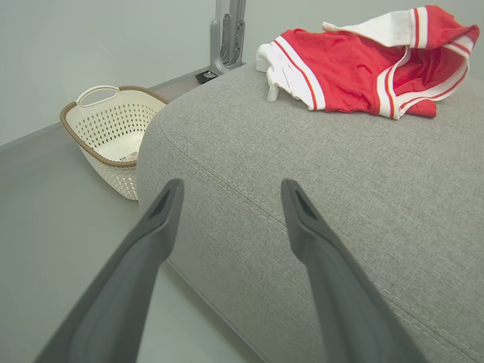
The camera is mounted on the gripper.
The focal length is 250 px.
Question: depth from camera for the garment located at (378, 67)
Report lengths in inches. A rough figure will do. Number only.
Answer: 11

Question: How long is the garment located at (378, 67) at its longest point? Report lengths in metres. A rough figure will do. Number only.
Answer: 0.22

